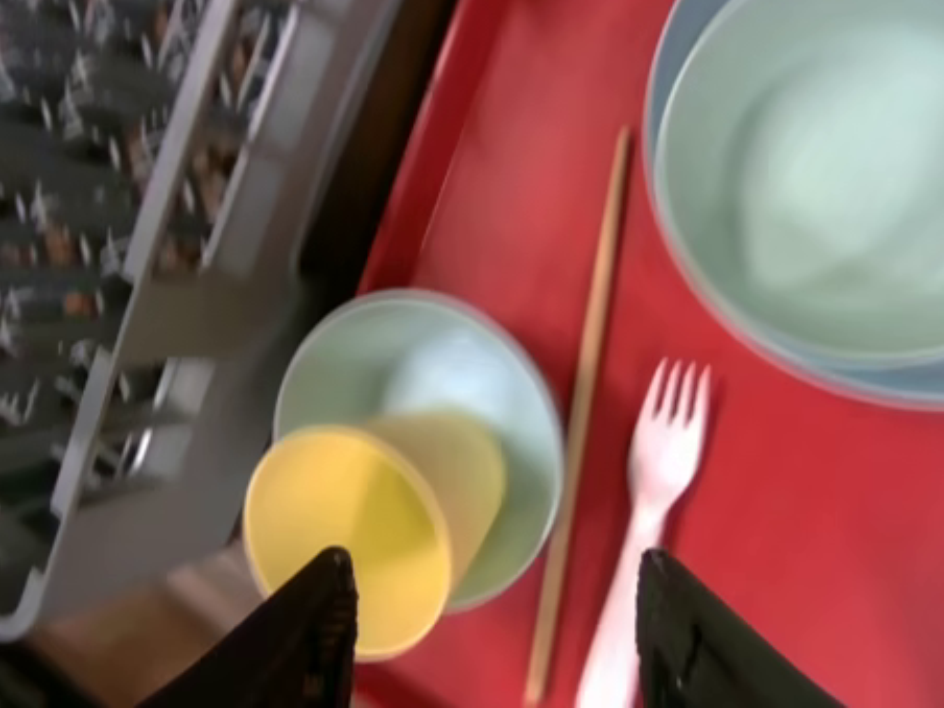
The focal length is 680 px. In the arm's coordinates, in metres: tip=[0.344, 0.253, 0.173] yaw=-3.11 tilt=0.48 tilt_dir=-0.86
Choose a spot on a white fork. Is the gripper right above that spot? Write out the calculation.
White fork: at (671, 425)
Going straight down, the gripper lands at: (642, 393)
Error right in the picture: about 0.012 m
Error up in the picture: about -0.011 m
Picture right, in the arm's axes = (cos(yaw), sin(yaw)) = (cos(-3.11), sin(-3.11)) = (-1.000, -0.032)
Picture up, in the arm's axes = (-sin(yaw), cos(yaw)) = (0.032, -1.000)
Move = error right * picture right + error up * picture up = 0.012 * (-1.000, -0.032) + (-0.011) * (0.032, -1.000) = (-0.012, 0.011) m
New position = tip + move = (0.344, 0.253) + (-0.012, 0.011) = (0.332, 0.264) m
Distance to move = sqrt((-0.012)^2 + 0.011^2) = 0.016 m
Lined up (within 0.02 m)? 0.016 < 0.02, so yes
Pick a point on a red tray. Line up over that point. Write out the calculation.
Red tray: at (934, 548)
Going straight down, the gripper lands at: (642, 393)
Error right in the picture: about 0.102 m
Error up in the picture: about -0.049 m
Picture right, in the arm's axes = (cos(yaw), sin(yaw)) = (cos(-3.11), sin(-3.11)) = (-1.000, -0.032)
Picture up, in the arm's axes = (-sin(yaw), cos(yaw)) = (0.032, -1.000)
Move = error right * picture right + error up * picture up = 0.102 * (-1.000, -0.032) + (-0.049) * (0.032, -1.000) = (-0.104, 0.046) m
New position = tip + move = (0.344, 0.253) + (-0.104, 0.046) = (0.240, 0.299) m
Distance to move = sqrt((-0.104)^2 + 0.046^2) = 0.114 m
Lined up before moving (within 0.02 m)? 0.114 >= 0.02, so no
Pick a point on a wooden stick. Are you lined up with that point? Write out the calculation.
Wooden stick: at (606, 260)
Going straight down, the gripper lands at: (642, 393)
Error right in the picture: about -0.013 m
Error up in the picture: about 0.052 m
Picture right, in the arm's axes = (cos(yaw), sin(yaw)) = (cos(-3.11), sin(-3.11)) = (-1.000, -0.032)
Picture up, in the arm's axes = (-sin(yaw), cos(yaw)) = (0.032, -1.000)
Move = error right * picture right + error up * picture up = -0.013 * (-1.000, -0.032) + 0.052 * (0.032, -1.000) = (0.015, -0.052) m
New position = tip + move = (0.344, 0.253) + (0.015, -0.052) = (0.359, 0.201) m
Distance to move = sqrt(0.015^2 + (-0.052)^2) = 0.054 m
Lined up (within 0.02 m)? 0.054 >= 0.02, so no
